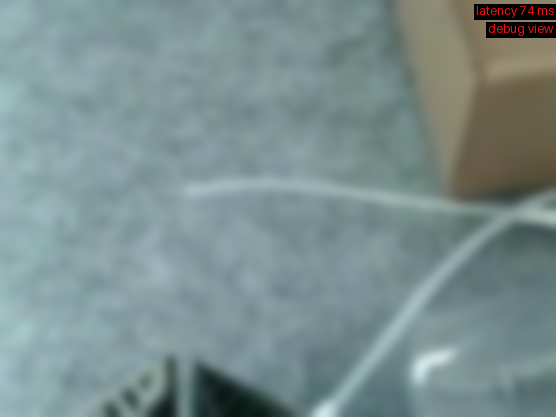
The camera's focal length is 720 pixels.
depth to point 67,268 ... 7 in.
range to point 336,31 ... 8 in.
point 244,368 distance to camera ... 7 in.
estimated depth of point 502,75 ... 5 in.
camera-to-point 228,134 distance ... 8 in.
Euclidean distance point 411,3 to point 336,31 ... 1 in.
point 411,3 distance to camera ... 7 in.
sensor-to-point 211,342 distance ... 7 in.
